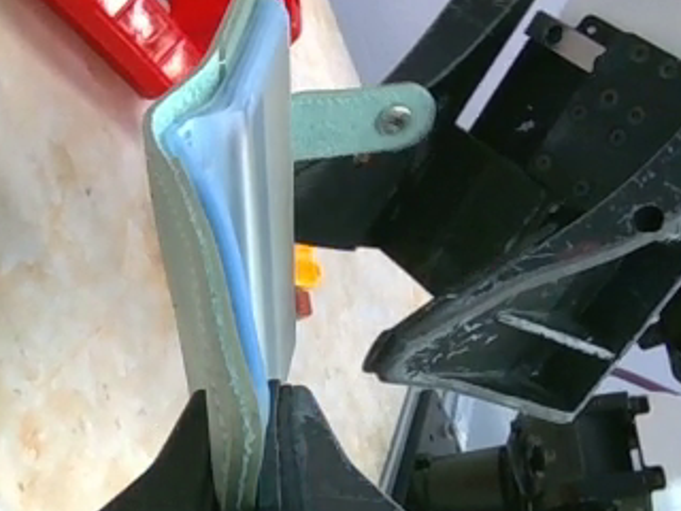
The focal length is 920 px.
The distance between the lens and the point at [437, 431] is 67.7 cm.
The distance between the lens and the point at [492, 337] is 24.9 cm.
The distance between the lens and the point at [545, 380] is 27.4 cm.
